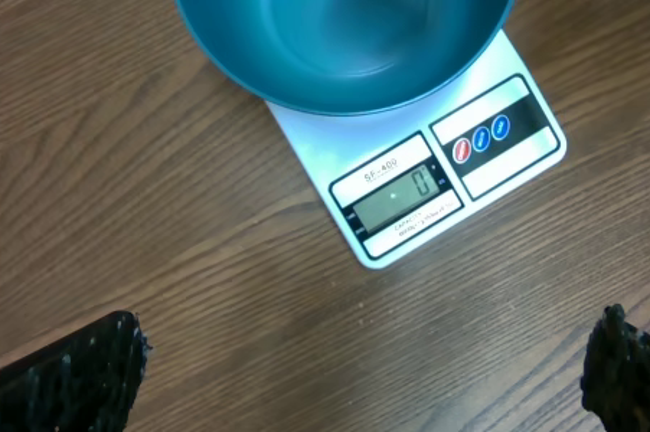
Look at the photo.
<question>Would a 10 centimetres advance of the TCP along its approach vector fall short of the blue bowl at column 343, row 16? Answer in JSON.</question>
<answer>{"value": true}</answer>
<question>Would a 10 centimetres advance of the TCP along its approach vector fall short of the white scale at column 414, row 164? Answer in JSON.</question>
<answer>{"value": true}</answer>
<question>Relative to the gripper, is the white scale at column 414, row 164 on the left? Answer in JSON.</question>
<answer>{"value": false}</answer>
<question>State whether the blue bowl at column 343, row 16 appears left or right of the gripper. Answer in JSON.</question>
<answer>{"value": "left"}</answer>
